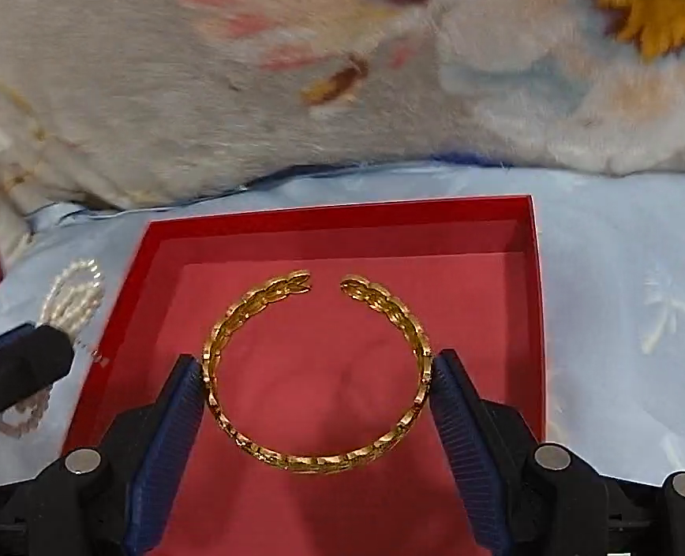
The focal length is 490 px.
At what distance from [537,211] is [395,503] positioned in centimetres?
18.8

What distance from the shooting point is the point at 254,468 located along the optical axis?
0.812ft

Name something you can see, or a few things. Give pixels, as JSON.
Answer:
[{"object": "pearls", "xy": [75, 294]}, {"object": "gold open bangle", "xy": [316, 464]}]

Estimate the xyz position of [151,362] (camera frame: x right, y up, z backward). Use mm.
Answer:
(-126, -58, -304)

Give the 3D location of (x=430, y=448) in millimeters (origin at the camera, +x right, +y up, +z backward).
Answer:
(44, -85, -229)

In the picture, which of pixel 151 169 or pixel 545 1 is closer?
pixel 545 1

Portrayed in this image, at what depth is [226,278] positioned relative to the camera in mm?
325

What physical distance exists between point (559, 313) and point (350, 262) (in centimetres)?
12.9

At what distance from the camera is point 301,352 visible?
0.279 meters

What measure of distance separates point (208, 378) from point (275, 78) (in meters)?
0.226

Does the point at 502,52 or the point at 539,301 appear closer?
the point at 539,301

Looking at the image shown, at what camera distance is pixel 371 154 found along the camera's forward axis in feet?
1.123

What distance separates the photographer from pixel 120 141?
1.211 feet

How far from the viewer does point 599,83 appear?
235 mm

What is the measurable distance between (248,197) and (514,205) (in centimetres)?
22.4

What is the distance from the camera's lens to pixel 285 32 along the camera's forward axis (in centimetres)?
25.5

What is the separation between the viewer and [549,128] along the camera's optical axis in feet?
0.914
